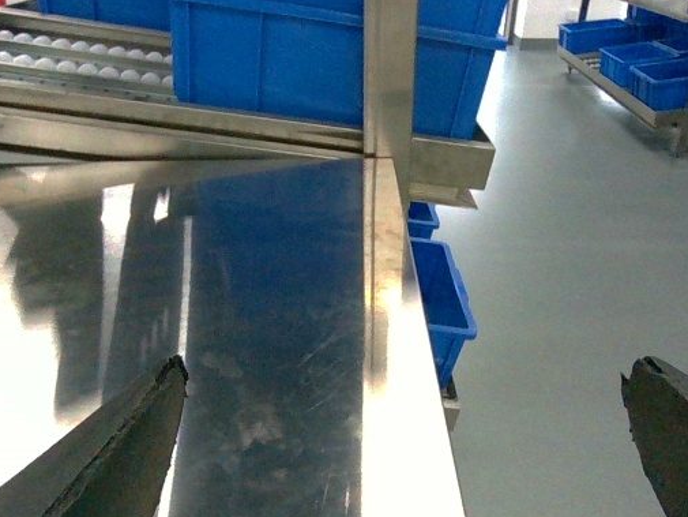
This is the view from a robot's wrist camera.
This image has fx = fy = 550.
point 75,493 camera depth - 7.1 cm
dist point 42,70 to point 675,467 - 106.6 cm
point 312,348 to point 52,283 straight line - 25.7 cm
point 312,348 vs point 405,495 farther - Point 312,348
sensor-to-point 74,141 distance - 75.4 cm
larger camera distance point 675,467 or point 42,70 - Point 42,70
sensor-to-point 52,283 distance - 49.7 cm
